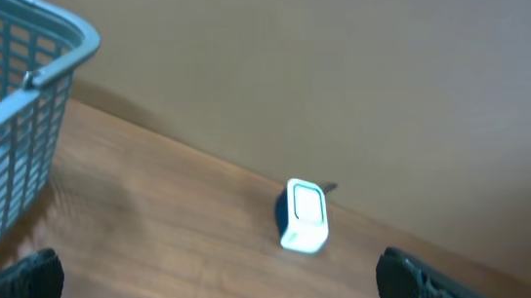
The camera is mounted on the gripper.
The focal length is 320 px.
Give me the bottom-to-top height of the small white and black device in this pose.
88mm

